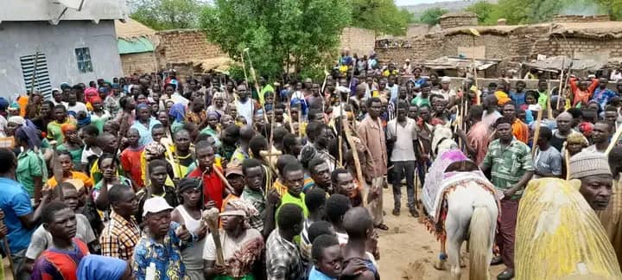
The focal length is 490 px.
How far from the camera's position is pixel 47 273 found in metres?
2.84

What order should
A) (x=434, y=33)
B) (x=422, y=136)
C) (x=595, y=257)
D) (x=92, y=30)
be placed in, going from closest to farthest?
1. (x=595, y=257)
2. (x=422, y=136)
3. (x=92, y=30)
4. (x=434, y=33)

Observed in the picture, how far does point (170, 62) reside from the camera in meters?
21.7

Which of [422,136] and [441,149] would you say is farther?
[422,136]

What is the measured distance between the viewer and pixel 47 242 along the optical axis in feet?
10.8

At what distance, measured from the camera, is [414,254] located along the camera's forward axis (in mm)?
6086

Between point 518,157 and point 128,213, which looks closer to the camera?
point 128,213

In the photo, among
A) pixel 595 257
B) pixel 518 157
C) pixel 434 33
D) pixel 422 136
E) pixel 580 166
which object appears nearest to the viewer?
pixel 595 257

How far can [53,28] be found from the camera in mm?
14812

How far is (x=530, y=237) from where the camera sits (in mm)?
1603

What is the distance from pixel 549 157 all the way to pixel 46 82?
46.7 ft

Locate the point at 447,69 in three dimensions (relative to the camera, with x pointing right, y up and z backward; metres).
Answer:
(4.55, 2.35, -16.48)

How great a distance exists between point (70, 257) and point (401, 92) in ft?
27.0

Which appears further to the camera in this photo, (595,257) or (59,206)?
(59,206)

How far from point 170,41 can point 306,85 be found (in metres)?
13.1

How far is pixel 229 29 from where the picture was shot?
1373 cm

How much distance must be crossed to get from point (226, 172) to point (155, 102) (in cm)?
562

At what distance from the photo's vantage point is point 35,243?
3312 millimetres

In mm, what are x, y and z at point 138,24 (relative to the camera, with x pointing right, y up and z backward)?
(-8792, 5883, -25141)

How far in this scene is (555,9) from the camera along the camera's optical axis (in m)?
34.2

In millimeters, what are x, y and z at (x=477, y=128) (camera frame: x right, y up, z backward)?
(2110, 148, -6254)

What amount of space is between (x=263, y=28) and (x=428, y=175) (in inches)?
337

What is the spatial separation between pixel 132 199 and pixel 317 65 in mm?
11621
